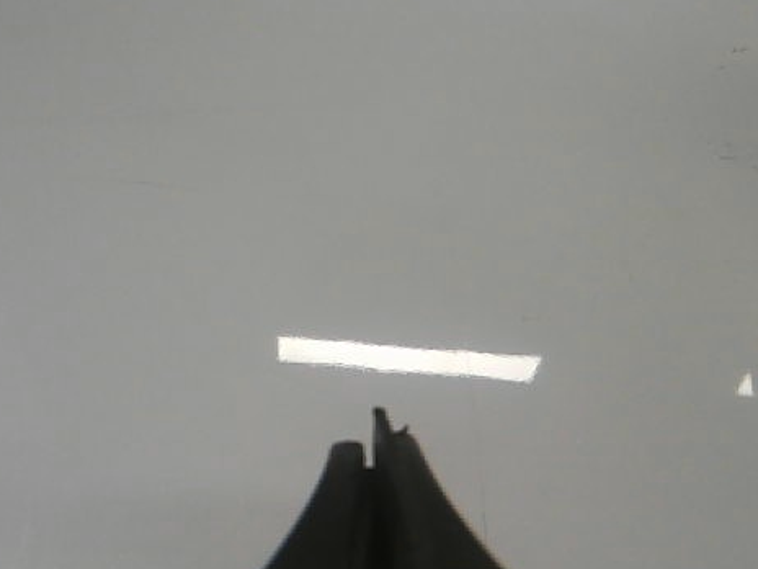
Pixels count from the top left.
Looking at the image, is the bare board at pixel (92, 154) situated on the gripper's left or right?
=> Left.
What's the depth of the bare board at pixel (92, 154) in this frame? Report lengths in cm.
=> Approx. 39.2 cm.
